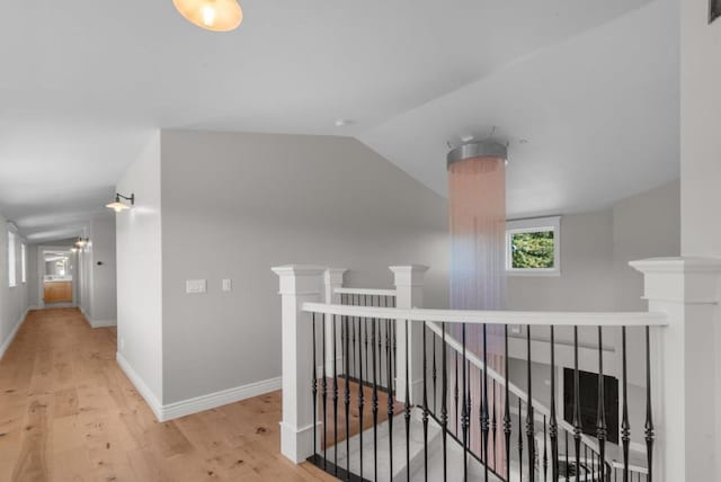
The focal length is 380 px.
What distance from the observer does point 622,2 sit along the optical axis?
2129 mm

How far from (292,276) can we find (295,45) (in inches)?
53.2

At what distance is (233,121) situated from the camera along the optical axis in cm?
321

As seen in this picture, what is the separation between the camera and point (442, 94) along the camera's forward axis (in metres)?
3.11

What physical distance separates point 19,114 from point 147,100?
2.75 feet

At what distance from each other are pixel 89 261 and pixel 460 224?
27.4 ft

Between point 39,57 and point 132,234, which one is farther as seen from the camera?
point 132,234

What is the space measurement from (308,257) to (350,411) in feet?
5.27

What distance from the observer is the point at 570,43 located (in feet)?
8.39

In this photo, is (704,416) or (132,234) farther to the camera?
(132,234)

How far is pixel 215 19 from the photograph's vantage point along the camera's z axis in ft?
3.47

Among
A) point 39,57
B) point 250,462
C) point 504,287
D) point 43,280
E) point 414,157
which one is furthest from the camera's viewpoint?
point 43,280

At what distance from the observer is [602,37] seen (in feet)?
8.26

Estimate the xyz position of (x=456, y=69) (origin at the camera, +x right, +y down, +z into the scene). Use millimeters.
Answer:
(677, -1208, 2676)

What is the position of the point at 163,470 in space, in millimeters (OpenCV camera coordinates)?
(-1211, 1412, 2344)

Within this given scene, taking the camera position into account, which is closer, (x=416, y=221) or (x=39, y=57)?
(x=39, y=57)

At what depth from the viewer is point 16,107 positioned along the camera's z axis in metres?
2.46

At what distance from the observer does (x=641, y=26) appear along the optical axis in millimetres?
2408

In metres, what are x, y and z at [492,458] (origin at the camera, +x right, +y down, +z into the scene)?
(1.26, 2.08, 3.63)

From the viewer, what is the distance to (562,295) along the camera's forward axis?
654cm

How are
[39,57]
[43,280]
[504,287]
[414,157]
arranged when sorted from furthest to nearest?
[43,280] > [414,157] > [504,287] > [39,57]

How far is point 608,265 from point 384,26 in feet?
18.5

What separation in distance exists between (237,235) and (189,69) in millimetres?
1634
